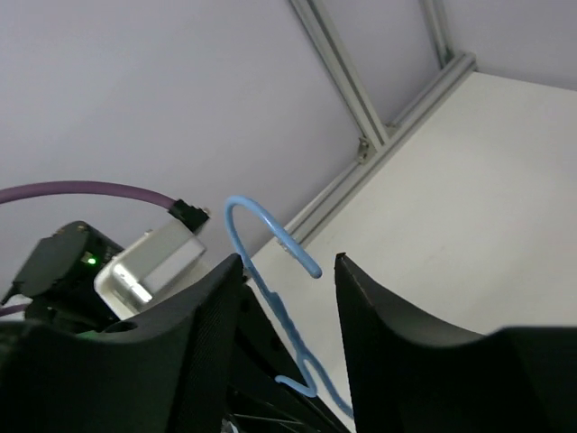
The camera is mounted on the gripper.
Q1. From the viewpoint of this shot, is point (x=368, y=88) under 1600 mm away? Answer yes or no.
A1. yes

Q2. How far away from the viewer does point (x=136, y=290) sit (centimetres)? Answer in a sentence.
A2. In this image, the depth of point (x=136, y=290) is roughly 16.3 cm.

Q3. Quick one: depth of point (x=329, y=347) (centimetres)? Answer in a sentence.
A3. Seen from the camera, point (x=329, y=347) lies at a depth of 59.7 cm.

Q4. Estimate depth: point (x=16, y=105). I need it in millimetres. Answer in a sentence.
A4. Point (x=16, y=105) appears at a camera distance of 482 mm.

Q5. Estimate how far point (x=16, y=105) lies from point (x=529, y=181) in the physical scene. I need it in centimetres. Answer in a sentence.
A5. The vector from point (x=529, y=181) to point (x=16, y=105) has a length of 78.3 cm.

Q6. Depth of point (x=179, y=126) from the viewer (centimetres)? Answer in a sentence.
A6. The z-distance from the camera to point (x=179, y=126) is 60.2 cm.

